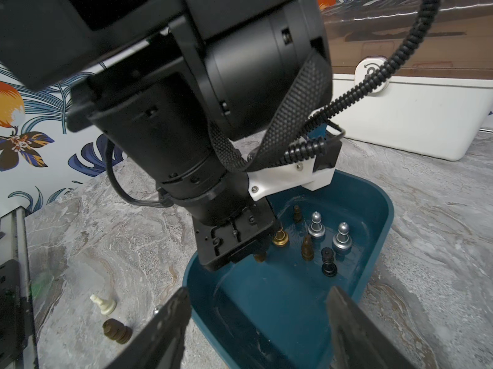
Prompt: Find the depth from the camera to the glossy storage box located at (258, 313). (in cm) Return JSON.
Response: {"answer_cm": 24.3}

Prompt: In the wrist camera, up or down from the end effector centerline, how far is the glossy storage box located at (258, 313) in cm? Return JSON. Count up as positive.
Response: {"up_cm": -15.1}

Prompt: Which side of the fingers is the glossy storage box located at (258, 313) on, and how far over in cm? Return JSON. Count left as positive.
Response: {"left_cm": 0.4}

